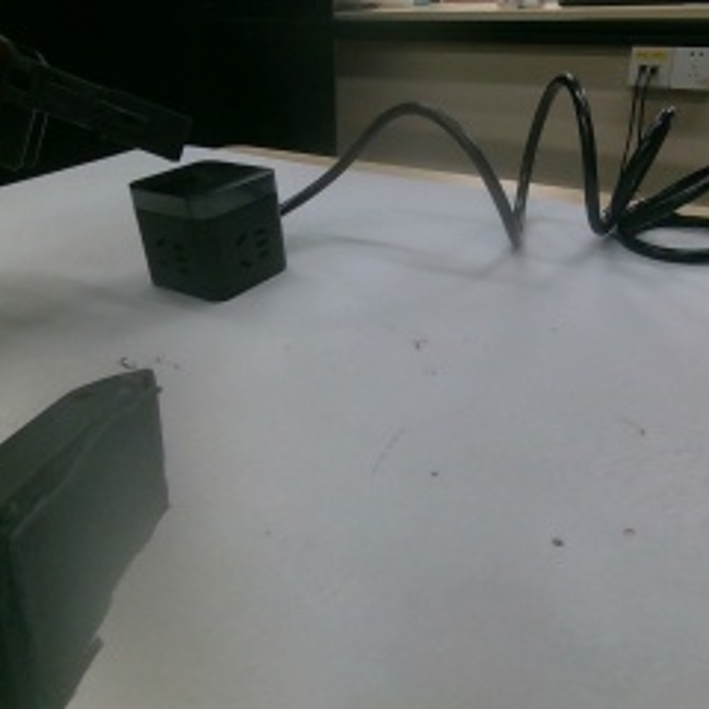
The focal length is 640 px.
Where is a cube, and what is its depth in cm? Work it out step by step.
Location: (208, 228)
Opposite edges: (144, 244), (280, 216)
Size in pixels = √((280 − 144)² + (244 − 216)²) = 139 px
Real size ≈ 7.4 cm
Depth = focal length × real size / size in pixels = 640 × 7.4 / 139 = 34.1 cm
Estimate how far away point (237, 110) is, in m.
1.226
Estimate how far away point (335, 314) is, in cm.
32.0
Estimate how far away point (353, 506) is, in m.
0.205
